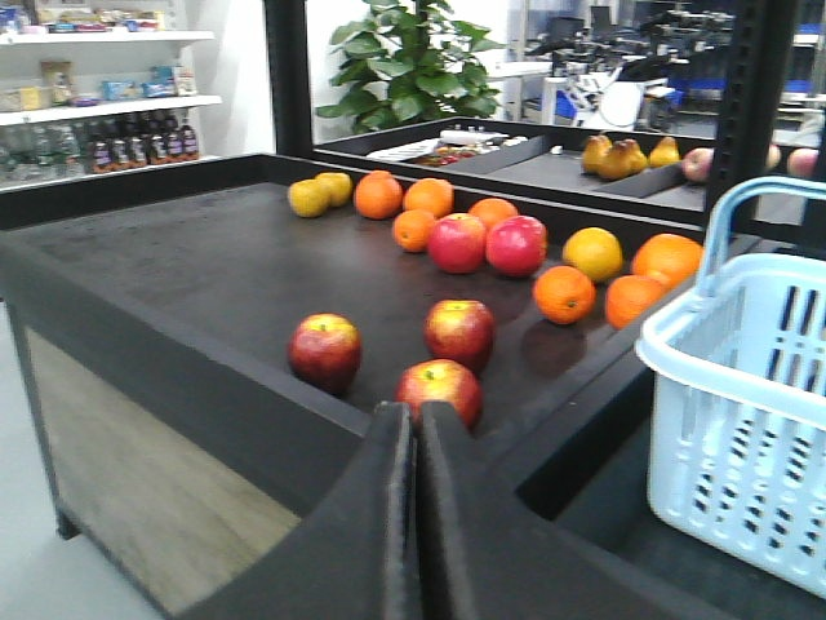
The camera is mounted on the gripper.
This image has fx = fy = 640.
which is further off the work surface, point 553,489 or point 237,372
Point 237,372.
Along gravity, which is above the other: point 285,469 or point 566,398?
Point 566,398.
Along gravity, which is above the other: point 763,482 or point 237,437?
Point 763,482.
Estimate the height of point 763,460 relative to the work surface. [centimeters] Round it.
10 cm.
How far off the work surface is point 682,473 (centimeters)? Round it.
7 cm.
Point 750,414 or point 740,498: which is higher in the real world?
Point 750,414.
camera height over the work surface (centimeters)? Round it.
37 cm.
